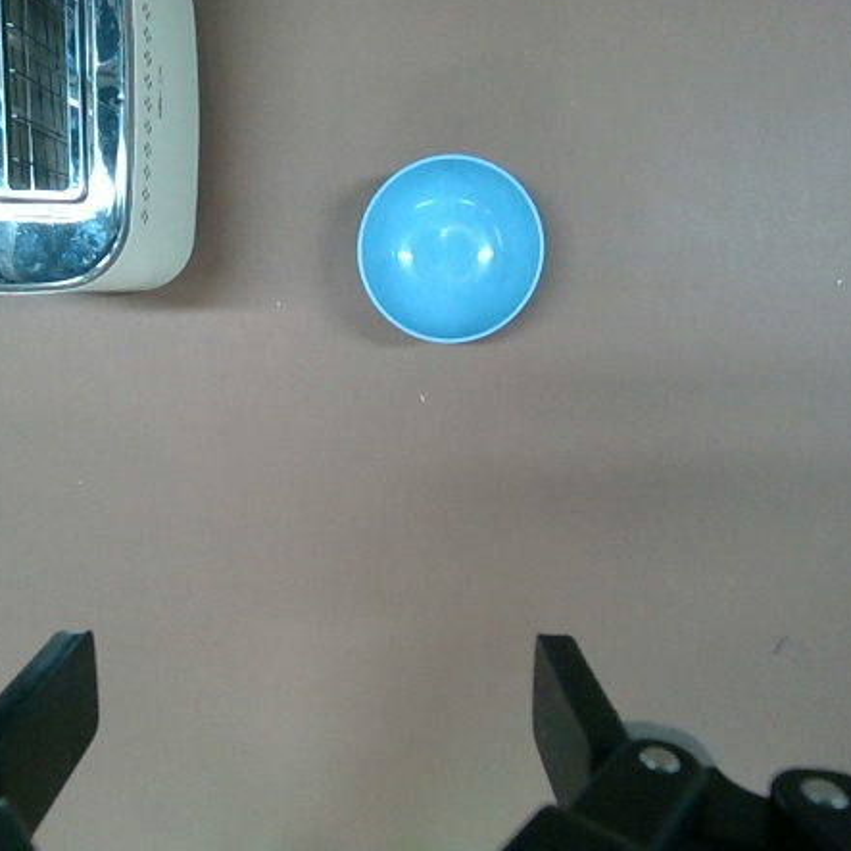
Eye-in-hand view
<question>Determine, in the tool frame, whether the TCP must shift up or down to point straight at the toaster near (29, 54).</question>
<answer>Up</answer>
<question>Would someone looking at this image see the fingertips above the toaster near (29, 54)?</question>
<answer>No</answer>
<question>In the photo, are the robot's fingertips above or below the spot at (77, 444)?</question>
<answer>Below</answer>
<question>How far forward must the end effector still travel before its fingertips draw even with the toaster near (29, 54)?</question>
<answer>12.2 in</answer>
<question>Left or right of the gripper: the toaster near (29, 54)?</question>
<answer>Left</answer>
